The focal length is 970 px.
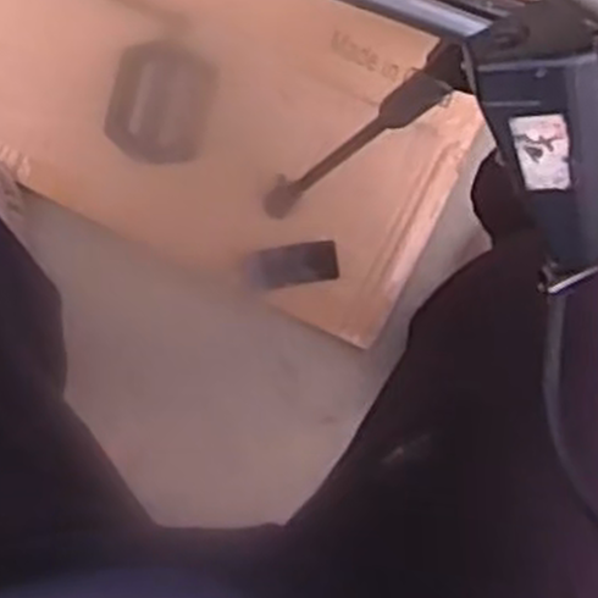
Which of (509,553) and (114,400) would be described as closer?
(509,553)

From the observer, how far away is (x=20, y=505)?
0.460 m

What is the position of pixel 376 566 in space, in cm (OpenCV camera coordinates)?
(3.6, 12.6, 47.5)

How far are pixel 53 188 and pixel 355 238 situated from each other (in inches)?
10.68

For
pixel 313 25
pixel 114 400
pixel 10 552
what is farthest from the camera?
pixel 114 400

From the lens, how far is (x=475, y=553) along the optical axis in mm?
466

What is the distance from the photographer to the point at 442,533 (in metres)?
0.472

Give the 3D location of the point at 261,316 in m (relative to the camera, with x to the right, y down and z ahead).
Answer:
(-0.034, 0.015, 0.873)

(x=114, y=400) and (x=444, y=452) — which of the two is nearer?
(x=444, y=452)

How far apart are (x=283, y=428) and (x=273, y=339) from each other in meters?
0.081

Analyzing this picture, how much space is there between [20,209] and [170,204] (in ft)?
0.436

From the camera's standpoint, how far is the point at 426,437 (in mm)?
480

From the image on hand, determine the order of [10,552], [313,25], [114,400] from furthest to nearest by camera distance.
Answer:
[114,400] → [313,25] → [10,552]

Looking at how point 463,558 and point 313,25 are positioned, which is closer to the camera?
point 463,558

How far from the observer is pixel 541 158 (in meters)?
0.263

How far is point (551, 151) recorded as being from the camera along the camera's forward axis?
26.0 centimetres

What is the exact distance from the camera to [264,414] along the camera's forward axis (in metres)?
0.887

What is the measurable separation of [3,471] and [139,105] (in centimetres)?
34.9

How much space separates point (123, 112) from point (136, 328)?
22.3 centimetres

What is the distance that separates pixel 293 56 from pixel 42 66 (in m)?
0.220

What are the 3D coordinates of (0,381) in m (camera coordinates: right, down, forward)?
(-0.145, 0.040, 0.464)

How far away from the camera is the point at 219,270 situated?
861 mm

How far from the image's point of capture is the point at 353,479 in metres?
0.491
